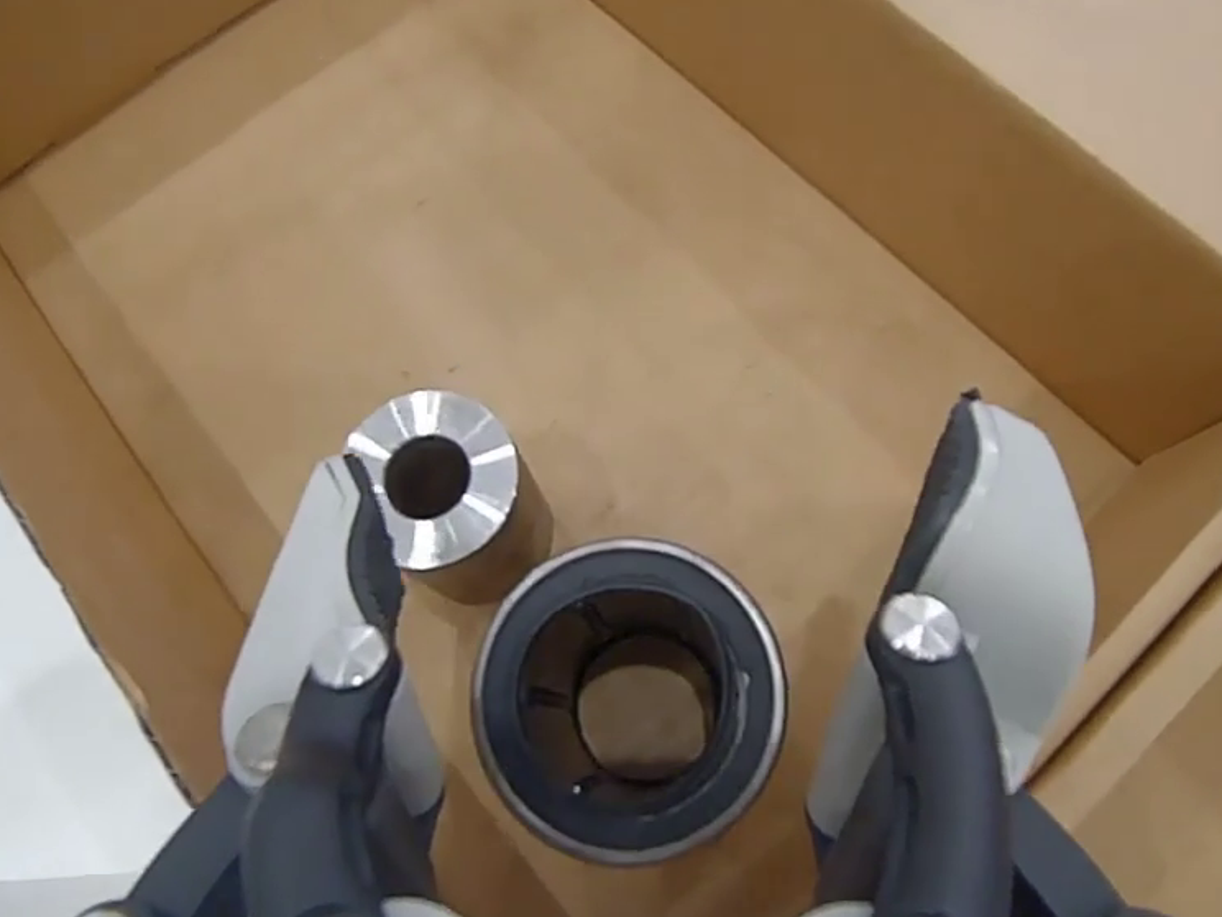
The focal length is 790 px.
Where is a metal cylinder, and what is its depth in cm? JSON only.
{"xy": [628, 694], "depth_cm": 19.0}
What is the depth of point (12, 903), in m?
0.187
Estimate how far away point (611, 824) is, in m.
0.121
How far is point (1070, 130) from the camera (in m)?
0.161
